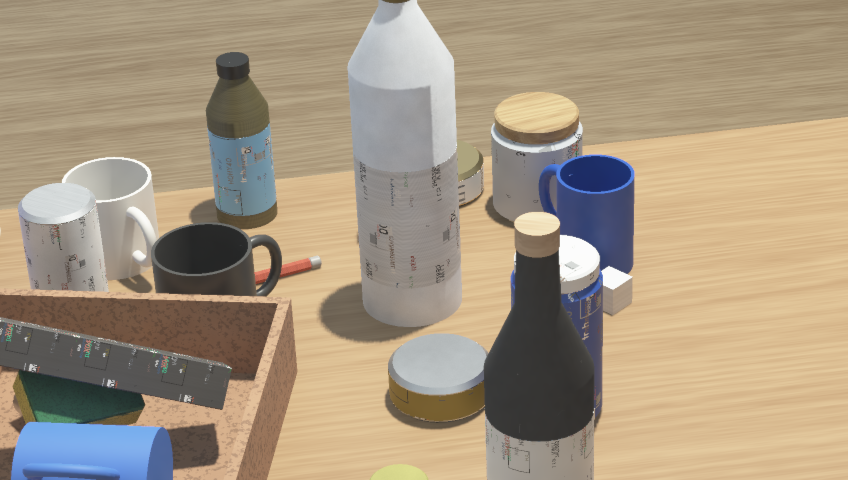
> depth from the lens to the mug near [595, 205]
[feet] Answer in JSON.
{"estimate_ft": 6.0}
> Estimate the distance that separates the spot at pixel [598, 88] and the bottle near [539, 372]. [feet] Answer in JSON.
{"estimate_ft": 7.8}
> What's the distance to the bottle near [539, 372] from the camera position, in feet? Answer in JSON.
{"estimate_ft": 4.6}
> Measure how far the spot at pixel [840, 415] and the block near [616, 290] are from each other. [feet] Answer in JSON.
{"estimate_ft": 0.8}
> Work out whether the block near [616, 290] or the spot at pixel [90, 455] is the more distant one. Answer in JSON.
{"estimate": "block near [616, 290]"}
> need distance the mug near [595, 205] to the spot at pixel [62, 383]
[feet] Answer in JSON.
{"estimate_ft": 1.6}
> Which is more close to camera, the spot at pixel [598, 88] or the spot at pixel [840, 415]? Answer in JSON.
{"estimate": "spot at pixel [840, 415]"}
